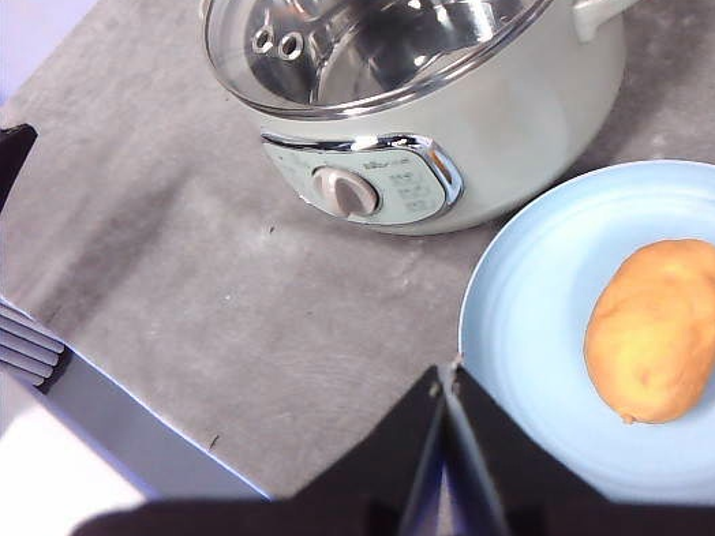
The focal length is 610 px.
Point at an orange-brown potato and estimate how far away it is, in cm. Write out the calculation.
Position in the image: (657, 328)
Edge pixels: (626, 422), (688, 238)
Size in pixels = √((688 - 626)² + (422 - 238)²) = 194 px
Physical size ≈ 9.4 cm
Depth = focal length · physical size / size in pixels = 610 · 9.4 / 194 = 29.6 cm
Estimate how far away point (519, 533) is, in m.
0.07
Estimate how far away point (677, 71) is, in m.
0.42
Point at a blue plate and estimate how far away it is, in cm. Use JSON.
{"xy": [531, 292], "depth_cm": 37.3}
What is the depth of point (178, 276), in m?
0.49
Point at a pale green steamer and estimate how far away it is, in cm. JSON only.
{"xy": [504, 116], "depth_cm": 32.6}
